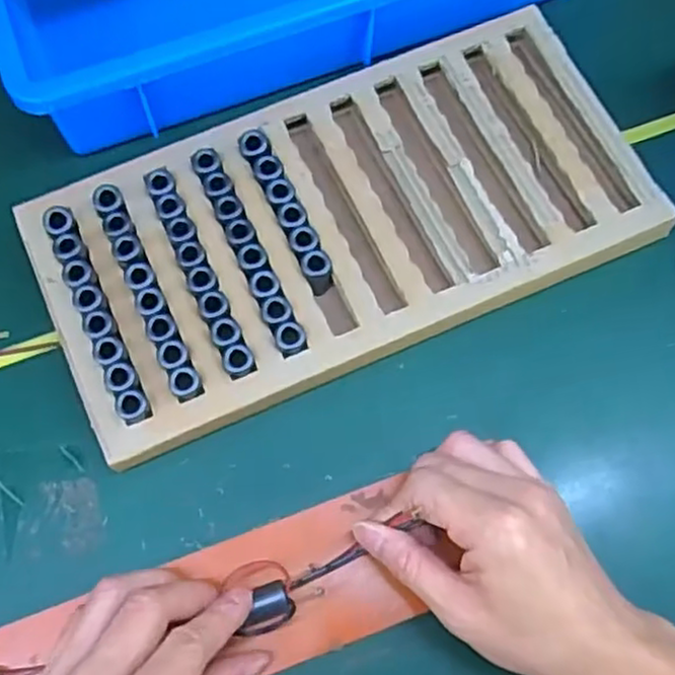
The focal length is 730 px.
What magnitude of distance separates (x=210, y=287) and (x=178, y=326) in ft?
0.094

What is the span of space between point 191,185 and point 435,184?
0.496 feet

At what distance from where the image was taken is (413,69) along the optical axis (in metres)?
0.470

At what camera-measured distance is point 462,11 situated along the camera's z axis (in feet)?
1.613

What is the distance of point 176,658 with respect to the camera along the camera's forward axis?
0.308 m

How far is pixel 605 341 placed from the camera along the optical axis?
1.416ft

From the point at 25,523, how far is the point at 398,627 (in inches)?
8.38

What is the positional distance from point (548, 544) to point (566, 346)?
0.143 metres

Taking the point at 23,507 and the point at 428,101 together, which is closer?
the point at 23,507

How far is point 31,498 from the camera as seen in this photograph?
0.401 meters

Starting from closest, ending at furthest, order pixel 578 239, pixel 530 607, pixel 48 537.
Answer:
pixel 530 607
pixel 48 537
pixel 578 239

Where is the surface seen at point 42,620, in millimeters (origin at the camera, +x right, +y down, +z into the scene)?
(-157, 150, 375)

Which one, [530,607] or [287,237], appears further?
[287,237]

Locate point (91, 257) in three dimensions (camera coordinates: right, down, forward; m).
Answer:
(-0.146, -0.047, 0.429)

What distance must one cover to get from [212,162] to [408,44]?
0.162 meters

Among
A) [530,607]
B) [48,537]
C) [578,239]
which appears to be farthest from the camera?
[578,239]

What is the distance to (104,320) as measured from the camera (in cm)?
40.6

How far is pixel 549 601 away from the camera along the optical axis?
31.5 cm

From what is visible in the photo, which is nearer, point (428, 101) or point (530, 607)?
point (530, 607)

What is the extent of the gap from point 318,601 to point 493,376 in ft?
0.524

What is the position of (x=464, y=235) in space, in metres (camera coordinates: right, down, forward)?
(0.077, -0.062, 0.451)

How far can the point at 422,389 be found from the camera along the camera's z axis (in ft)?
1.367

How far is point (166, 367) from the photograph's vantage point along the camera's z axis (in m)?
0.397
